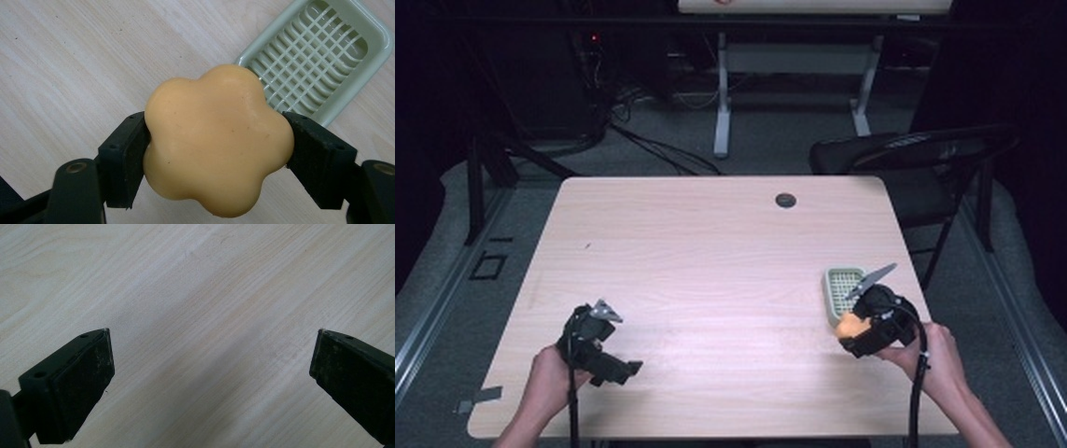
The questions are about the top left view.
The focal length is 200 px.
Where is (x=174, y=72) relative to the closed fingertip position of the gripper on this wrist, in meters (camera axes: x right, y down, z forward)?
(-0.029, -0.041, 0.067)

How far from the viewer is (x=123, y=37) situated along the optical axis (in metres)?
0.178

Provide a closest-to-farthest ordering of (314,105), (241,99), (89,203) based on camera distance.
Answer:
(89,203) → (241,99) → (314,105)

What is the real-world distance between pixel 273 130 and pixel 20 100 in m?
0.200

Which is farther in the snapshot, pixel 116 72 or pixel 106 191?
pixel 116 72

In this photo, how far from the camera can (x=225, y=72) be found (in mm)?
79

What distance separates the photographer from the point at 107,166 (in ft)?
0.217

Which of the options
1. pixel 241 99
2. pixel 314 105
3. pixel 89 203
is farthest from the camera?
pixel 314 105

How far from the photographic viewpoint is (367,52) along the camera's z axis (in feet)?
0.558

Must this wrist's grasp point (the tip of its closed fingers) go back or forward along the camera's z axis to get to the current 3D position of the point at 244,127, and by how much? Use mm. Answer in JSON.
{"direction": "back", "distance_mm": 37}

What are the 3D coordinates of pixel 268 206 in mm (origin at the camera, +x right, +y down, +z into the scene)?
(62, 83, 175)

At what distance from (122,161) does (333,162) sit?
0.069 m

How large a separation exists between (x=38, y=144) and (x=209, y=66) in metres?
0.158

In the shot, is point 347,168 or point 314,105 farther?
point 314,105

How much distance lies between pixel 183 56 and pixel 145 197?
0.125 meters

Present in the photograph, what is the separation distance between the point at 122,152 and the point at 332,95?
0.171 meters

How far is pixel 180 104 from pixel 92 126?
126 millimetres

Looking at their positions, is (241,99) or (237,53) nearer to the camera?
(241,99)

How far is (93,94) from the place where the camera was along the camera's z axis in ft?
0.568

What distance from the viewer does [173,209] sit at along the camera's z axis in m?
0.170

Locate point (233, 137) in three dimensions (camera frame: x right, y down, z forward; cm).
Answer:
(1.3, 1.0, 7.5)

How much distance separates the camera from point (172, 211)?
170mm

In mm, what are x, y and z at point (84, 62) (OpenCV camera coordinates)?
(-98, -43, 175)

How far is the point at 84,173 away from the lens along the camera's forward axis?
0.203 feet

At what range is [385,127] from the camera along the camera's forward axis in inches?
7.38

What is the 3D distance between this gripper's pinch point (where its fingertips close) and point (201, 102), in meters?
0.037

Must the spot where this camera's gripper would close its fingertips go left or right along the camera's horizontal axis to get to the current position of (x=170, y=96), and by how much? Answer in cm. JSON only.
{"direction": "left", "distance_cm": 1.9}
